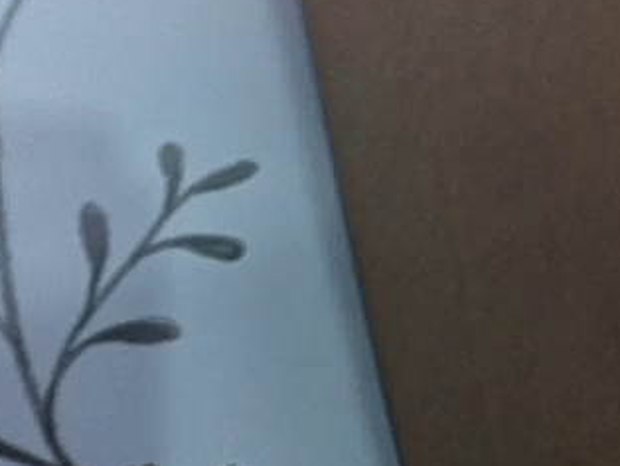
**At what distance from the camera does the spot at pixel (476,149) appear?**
roughly 60 mm

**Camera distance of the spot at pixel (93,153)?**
roughly 67 mm

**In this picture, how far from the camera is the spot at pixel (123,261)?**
roughly 69 mm

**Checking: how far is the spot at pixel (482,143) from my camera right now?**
roughly 59 mm

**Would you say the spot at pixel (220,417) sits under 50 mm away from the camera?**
no

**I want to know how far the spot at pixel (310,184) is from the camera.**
roughly 78 mm

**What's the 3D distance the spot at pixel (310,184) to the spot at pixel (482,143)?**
roughly 24 mm

